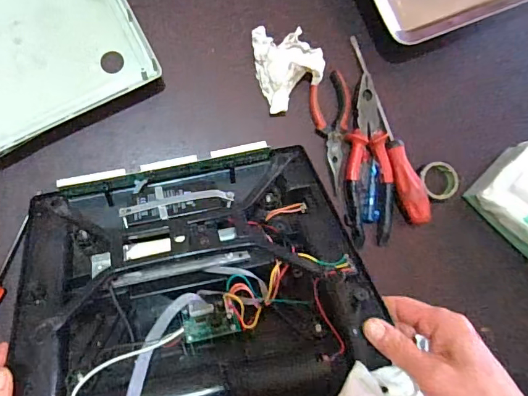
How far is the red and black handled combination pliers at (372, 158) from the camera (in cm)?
54.7
